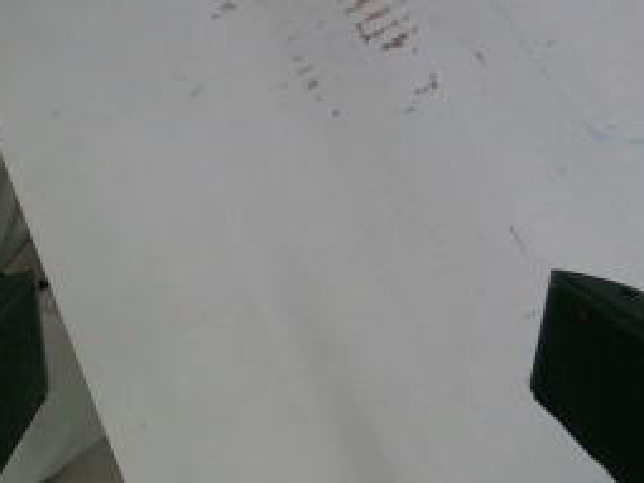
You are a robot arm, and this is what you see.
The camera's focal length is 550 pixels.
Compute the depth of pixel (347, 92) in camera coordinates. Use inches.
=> The scene depth at pixel (347, 92) is 12.8 inches.
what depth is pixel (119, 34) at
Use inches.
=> In this image, the depth of pixel (119, 34) is roughly 13.0 inches.
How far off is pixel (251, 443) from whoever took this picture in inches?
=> The z-distance from the camera to pixel (251, 443) is 10.8 inches.
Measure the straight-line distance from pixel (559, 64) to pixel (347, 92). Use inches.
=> Taking depth into account, pixel (559, 64) and pixel (347, 92) are 4.6 inches apart.
